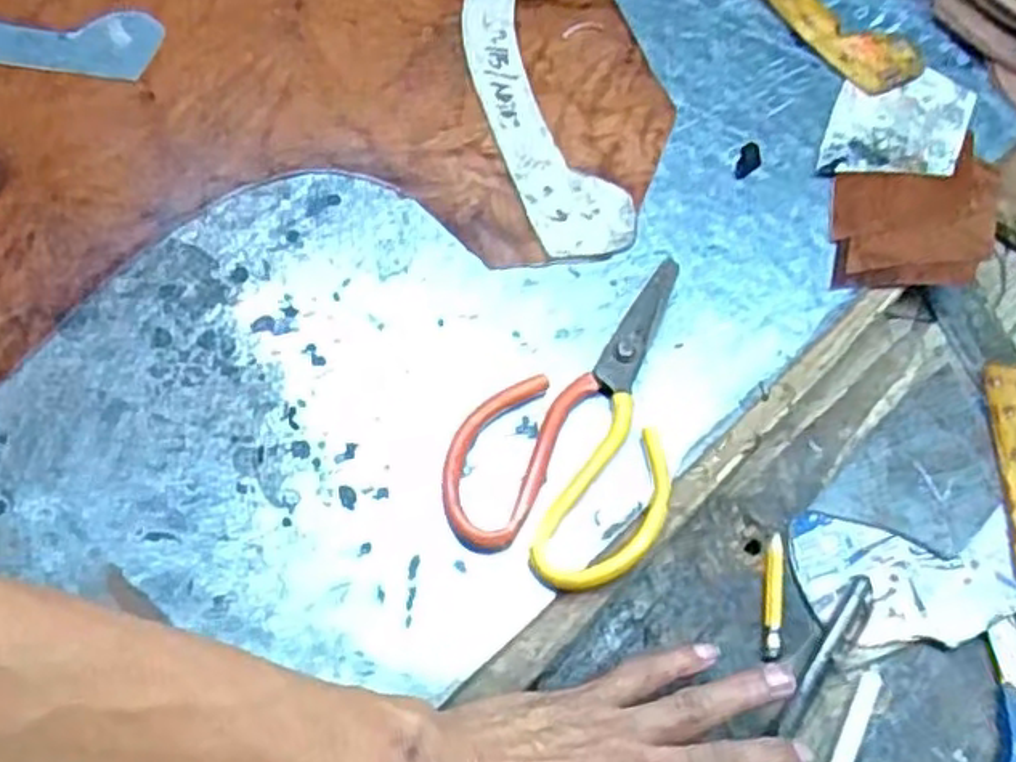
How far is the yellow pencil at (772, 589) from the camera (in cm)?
45.0
